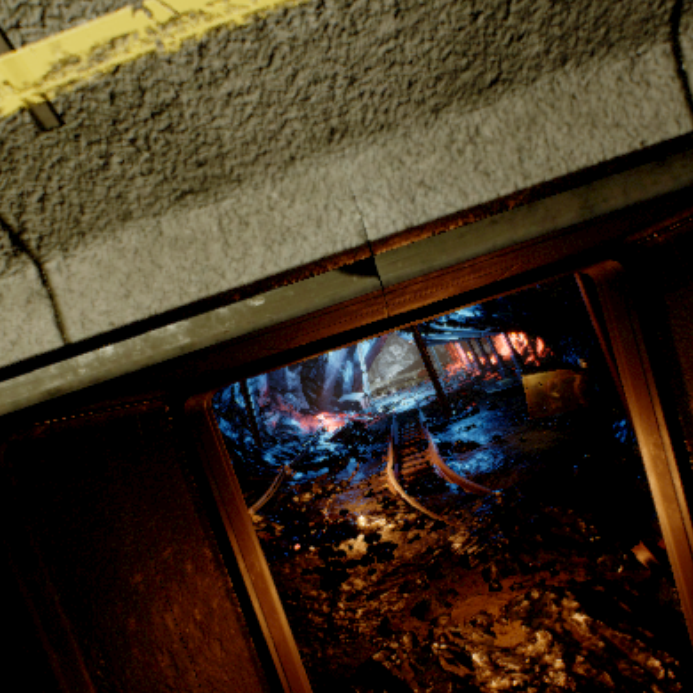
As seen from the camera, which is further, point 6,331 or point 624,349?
point 624,349

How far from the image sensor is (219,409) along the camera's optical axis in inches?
637

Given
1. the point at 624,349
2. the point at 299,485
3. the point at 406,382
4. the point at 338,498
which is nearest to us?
the point at 624,349

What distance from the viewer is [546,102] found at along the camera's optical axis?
75 cm

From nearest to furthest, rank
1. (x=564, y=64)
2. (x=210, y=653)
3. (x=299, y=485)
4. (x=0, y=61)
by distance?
(x=0, y=61), (x=564, y=64), (x=210, y=653), (x=299, y=485)

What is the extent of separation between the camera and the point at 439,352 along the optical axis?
4410cm

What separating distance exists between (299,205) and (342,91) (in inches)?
5.5

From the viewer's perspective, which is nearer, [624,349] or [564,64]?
[564,64]

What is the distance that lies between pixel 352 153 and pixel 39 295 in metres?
0.46

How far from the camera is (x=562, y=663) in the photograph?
10.7ft

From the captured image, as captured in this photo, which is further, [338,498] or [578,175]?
[338,498]

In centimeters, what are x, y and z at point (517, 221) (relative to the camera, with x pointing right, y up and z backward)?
(25, 18, -86)

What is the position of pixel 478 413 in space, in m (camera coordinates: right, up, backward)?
(3.50, -1.80, -14.71)

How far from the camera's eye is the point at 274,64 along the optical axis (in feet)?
2.28

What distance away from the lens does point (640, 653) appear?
3.10 meters

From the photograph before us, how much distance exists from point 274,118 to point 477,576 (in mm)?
4976

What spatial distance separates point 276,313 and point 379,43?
0.37m

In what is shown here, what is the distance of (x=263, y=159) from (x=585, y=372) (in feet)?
36.4

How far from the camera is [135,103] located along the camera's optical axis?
27.6 inches

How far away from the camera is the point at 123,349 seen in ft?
2.98

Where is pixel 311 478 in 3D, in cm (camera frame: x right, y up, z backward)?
(-74, -290, -1203)

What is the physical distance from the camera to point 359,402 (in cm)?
2583

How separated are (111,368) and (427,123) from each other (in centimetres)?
58
